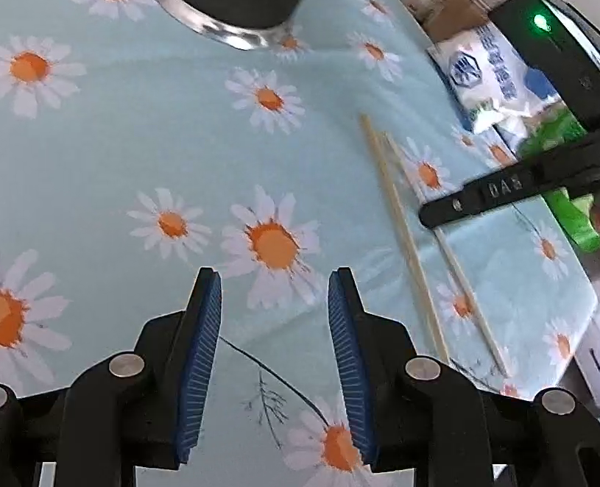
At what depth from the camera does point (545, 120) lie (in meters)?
0.413

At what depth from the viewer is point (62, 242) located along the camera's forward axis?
17.3cm

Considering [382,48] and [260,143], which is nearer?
[260,143]

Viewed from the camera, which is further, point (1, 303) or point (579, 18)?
point (579, 18)

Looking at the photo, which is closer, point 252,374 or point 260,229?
point 252,374

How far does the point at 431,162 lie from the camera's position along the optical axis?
34.0 centimetres

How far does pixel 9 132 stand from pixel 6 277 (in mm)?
73

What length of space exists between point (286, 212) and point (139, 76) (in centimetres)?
11.3

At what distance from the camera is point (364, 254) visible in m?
0.259

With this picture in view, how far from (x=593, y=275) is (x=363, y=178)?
12.46 inches

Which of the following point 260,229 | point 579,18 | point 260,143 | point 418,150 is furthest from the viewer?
point 579,18

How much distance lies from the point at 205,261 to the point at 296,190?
7.4 cm

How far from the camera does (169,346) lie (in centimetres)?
9.0

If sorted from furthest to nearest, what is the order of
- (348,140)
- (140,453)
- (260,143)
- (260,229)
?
(348,140) > (260,143) > (260,229) > (140,453)

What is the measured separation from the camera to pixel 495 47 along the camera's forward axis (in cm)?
39.8

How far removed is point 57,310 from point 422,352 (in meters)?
0.188

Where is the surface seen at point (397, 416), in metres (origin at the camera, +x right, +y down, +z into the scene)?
(0.016, 0.030, 0.072)

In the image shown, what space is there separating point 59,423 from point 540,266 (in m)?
0.385

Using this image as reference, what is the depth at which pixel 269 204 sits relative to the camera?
24.0 centimetres

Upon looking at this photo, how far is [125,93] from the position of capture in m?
0.223

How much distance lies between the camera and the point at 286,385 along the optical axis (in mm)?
198

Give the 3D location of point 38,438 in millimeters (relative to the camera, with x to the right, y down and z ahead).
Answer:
(-46, 38, 67)

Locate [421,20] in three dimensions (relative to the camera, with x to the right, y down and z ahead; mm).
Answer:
(142, -248, 458)
